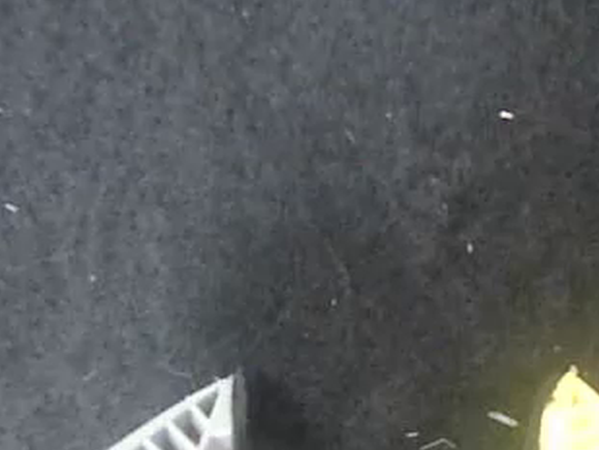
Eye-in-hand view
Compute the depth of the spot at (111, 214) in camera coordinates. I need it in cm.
Depth: 11.9 centimetres.

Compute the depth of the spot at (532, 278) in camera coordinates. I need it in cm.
Depth: 11.7 centimetres.

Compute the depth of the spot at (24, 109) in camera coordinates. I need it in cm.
Depth: 11.9 centimetres.

